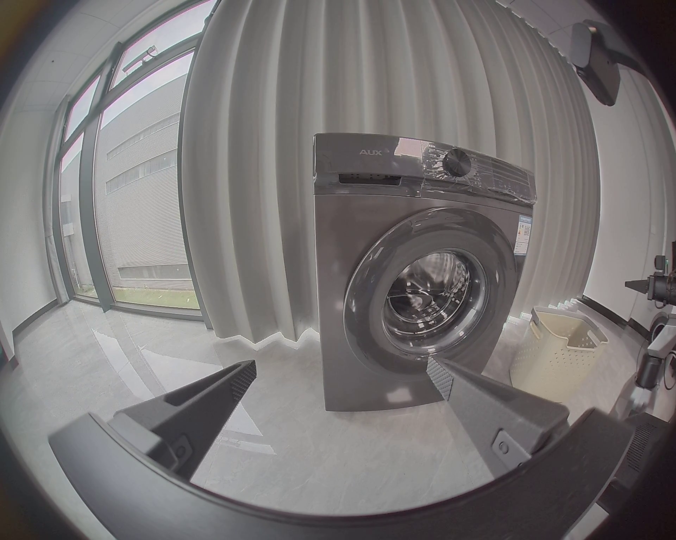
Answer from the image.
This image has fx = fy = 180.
<question>Q: distance between the point at (300,280) and the point at (445,234)? I need it in centimeters. Just the number.</question>
<answer>66.9</answer>
<question>Q: distance between the point at (239,332) and the point at (174,267)? I need it in centimeters. Just the number.</question>
<answer>74.0</answer>
<question>Q: distance between the point at (344,289) and the point at (289,372)? I need it in centimeters. Just the number.</question>
<answer>60.5</answer>
<question>How far off is the point at (174,267) from whoever took this picture? I need it in centimeters. Just the number.</question>
<answer>106.9</answer>
<question>Does the point at (445,234) appear deeper in the image than the point at (289,372)? (yes/no)</question>
<answer>No.</answer>
